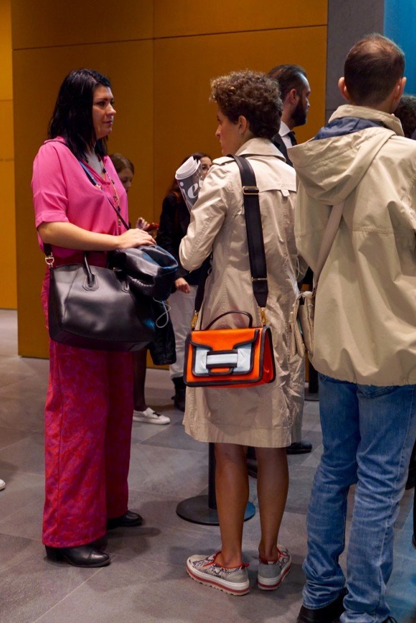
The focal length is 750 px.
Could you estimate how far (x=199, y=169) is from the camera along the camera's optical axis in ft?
8.91

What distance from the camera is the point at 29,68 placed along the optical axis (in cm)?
655

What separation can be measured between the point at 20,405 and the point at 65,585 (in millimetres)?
2652

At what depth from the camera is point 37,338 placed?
673cm

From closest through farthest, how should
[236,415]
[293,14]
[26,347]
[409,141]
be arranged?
1. [409,141]
2. [236,415]
3. [293,14]
4. [26,347]

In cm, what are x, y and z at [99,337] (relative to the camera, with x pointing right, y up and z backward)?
(-37, -9, -256)

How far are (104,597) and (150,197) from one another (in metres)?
4.11

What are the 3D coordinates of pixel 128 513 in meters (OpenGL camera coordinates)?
(-0.34, -0.86, -3.21)

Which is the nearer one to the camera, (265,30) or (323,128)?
(323,128)

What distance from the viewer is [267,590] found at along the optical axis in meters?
2.63

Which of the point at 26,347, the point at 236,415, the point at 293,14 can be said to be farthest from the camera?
the point at 26,347

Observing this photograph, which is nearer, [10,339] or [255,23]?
[255,23]

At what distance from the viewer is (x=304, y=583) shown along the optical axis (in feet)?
8.83

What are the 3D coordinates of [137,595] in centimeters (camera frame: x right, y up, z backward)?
(-24, -98, -258)

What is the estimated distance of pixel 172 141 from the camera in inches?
240

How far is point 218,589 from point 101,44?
16.1 feet

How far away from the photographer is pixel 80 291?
2.56m

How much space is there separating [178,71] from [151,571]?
14.3ft

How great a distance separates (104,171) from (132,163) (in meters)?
3.45

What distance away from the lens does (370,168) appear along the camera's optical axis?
203 cm

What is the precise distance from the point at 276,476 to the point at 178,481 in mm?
1209

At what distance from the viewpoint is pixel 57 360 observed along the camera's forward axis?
2.76m

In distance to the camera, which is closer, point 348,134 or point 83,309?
point 348,134
